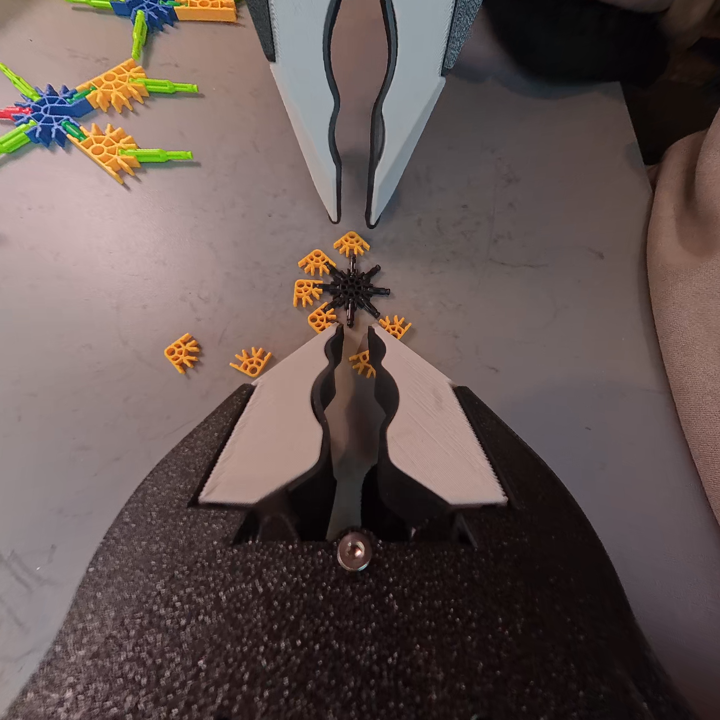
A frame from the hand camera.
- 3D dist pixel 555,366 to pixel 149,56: 310 millimetres
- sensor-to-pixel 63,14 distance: 192 millimetres
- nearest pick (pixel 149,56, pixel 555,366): Pixel 555,366
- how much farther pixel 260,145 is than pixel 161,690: 144 millimetres
